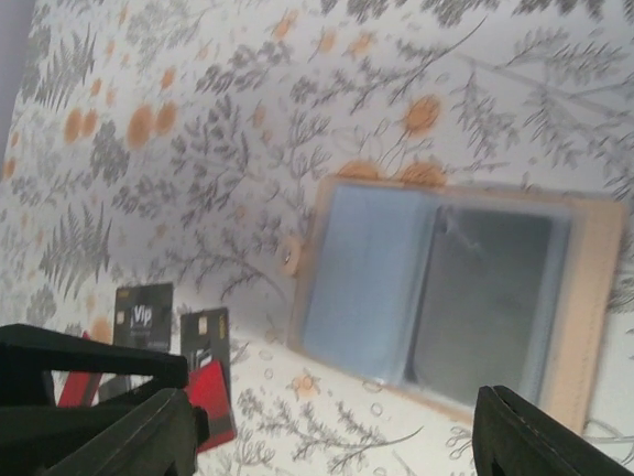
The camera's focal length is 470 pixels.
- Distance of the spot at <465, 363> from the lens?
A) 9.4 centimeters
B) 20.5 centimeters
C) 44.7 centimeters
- B)
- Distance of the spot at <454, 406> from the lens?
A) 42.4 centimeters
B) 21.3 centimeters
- B)
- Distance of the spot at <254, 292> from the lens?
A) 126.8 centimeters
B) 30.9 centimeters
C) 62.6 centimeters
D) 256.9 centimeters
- B)
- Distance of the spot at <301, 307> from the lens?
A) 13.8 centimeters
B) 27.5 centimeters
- B)
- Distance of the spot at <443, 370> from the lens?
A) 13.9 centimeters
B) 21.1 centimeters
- B)
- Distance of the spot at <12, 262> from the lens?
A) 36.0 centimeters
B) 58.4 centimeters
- B)
